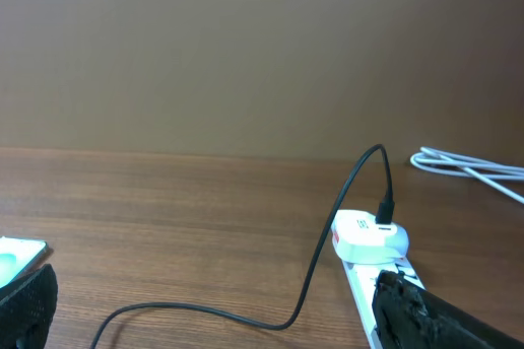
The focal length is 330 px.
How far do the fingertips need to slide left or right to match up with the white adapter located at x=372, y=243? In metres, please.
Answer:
To be in line with the white adapter located at x=372, y=243, the fingertips should slide 0.153 metres to the right.
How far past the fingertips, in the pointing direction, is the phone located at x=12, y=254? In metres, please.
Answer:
The gripper's remaining advance to be level with the phone located at x=12, y=254 is 0.220 metres.
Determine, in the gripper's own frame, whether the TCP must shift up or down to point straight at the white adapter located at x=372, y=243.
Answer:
In the end effector's frame, pointing straight at the white adapter located at x=372, y=243 requires the gripper to move down.
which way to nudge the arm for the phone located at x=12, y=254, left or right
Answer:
With the gripper as reference, the phone located at x=12, y=254 sits to the left.
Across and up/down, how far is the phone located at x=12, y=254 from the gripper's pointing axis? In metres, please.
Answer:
The sideways and vertical offset from the gripper's axis to the phone located at x=12, y=254 is 0.231 metres to the left and 0.173 metres down.
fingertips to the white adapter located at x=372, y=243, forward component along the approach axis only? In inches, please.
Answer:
Measured along the approach axis, the fingertips are short of the white adapter located at x=372, y=243 by 7.6 inches.
